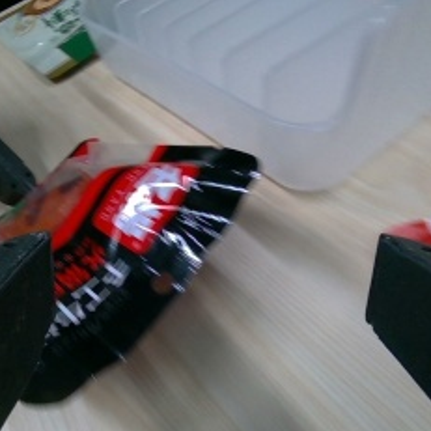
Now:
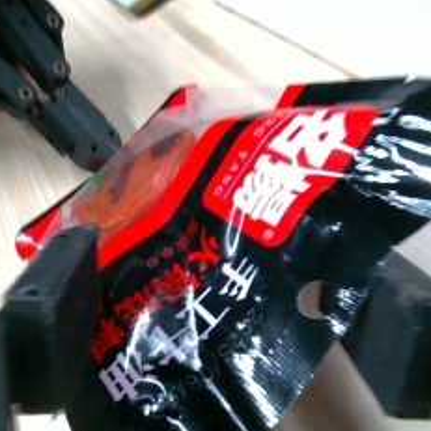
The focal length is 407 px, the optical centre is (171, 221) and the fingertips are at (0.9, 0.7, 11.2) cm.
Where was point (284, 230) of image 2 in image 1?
[145, 242]
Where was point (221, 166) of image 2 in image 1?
[105, 200]
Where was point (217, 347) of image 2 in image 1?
[100, 313]
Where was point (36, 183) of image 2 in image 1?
out of view
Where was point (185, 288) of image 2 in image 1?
[80, 279]
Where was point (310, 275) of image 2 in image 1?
[160, 269]
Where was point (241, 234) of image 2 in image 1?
[118, 244]
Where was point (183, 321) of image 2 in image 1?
[79, 300]
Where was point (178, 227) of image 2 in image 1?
[76, 241]
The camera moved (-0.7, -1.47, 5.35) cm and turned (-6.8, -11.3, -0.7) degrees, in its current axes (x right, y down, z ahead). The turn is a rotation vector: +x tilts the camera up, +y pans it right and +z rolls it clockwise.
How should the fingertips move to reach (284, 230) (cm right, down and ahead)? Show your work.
Same point in image 1: (145, 242)
Lens distortion: small
Corrected for the turn = (145, 242) rotated by (6.8, 11.3, 0.7) degrees = (226, 194)
Shift in x = 226 - 284 = -58 px
Pixels from centre = 226 - 171 = 55 px
Depth = (focal length * move right - pixels from centre * move ahead) / shift = (407 * (-0.7) - 55 * 5.35) / (-58) = (-284.9 - 294.25) / (-58) = -579.15 / (-58) = 10.0 cm
Right of the camera = (x - centre x) * depth / focal length = (284 - 171) * 10.0 / 407 = 2.8 cm
Down from the camera = (y - centre y) * depth / focal length = (230 - 221) * 10.0 / 407 = 0.2 cm
Offset = (right, down, depth) - fingertips = (2.8, 0.2, 10.0) - (0.9, 0.7, 11.2) = (1.9, -0.5, -1.2) cm
Would the fingertips close on that exact spot? yes
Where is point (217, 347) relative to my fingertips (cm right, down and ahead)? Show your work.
Same point in image 1: (100, 313)
Lens distortion: small
Corrected for the turn = (100, 313) rotated by (6.8, 11.3, 0.7) degrees = (181, 262)
Shift in y = 262 - 347 = -85 px
Pixels from centre = 262 - 221 = 41 px
Depth = (focal length * move down - pixels from centre * move ahead) / shift = (407 * (-1.47) - 41 * 5.35) / (-85) = (-598.29 - 219.35) / (-85) = -817.64 / (-85) = 9.6 cm
Right of the camera = (x - centre x) * depth / focal length = (217 - 171) * 9.6 / 407 = 1.1 cm
Down from the camera = (y - centre y) * depth / focal length = (347 - 221) * 9.6 / 407 = 3.0 cm
Offset = (right, down, depth) - fingertips = (1.1, 3.0, 9.6) - (0.9, 0.7, 11.2) = (0.2, 2.3, -1.6) cm
Would the fingertips close on that exact spot? maybe
